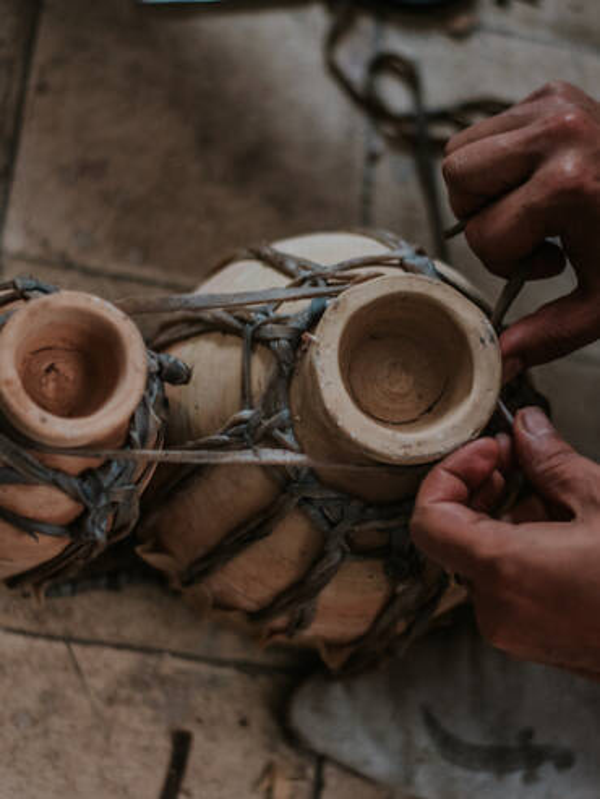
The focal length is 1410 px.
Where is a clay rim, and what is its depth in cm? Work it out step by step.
Pixel: (394, 435)
Opposite edges: (321, 320), (485, 423)
Span in the image = sqrt((485 - 321)^2 + (423 - 320)^2) = 194 px
Real span: about 8.0 cm
Distance = focal length * real span / span in the image = 1410 * 8.0 / 194 = 58.1 cm
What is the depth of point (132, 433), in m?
0.573
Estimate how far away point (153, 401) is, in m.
0.588
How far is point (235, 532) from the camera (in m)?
0.630
